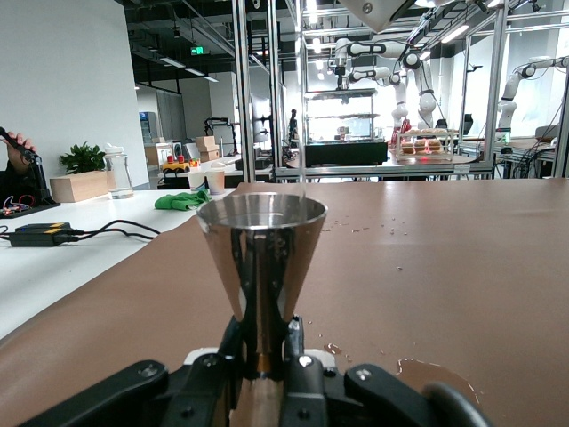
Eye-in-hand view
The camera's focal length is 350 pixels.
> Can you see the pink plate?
No
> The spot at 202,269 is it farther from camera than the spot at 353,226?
No
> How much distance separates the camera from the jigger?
10.9 cm
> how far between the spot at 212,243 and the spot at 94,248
71.9 cm
